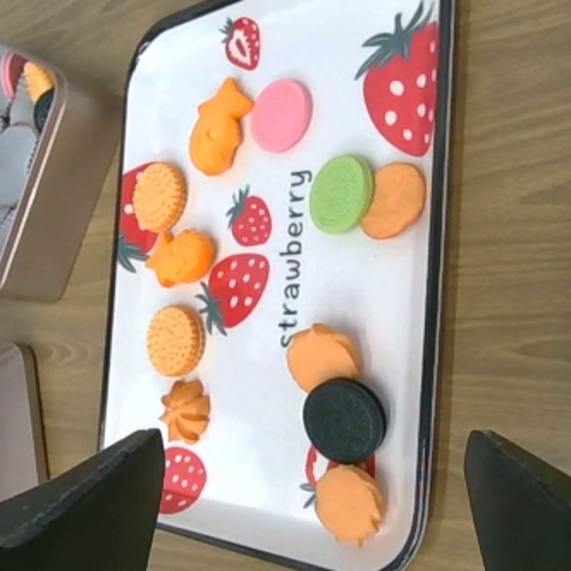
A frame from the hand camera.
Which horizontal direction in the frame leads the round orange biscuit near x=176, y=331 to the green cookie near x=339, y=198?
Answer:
Right
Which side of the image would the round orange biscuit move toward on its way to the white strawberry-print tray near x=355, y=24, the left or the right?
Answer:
Right
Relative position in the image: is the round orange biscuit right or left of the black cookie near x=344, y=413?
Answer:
Left
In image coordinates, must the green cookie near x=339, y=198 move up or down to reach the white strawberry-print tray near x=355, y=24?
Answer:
Up
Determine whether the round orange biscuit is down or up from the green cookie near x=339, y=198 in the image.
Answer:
Down
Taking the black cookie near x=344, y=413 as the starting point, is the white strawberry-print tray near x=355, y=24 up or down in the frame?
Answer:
Up
